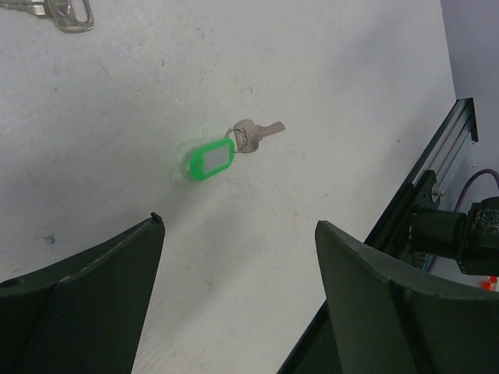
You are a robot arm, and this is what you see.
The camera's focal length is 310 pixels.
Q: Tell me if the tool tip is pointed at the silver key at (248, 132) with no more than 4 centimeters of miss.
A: Yes
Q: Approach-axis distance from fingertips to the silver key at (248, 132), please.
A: Roughly 0.103 meters.
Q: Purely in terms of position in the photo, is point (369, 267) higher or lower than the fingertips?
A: Lower.
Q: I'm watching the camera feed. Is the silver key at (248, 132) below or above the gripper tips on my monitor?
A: Above.
